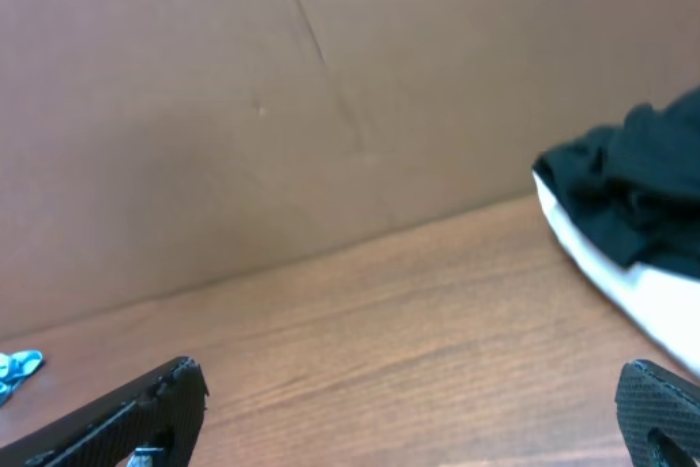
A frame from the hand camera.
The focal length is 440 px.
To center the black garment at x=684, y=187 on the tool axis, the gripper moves 18.4 cm right and 3.2 cm down.
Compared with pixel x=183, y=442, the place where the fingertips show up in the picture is higher.
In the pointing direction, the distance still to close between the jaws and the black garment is 20.9 cm.
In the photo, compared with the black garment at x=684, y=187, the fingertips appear lower.
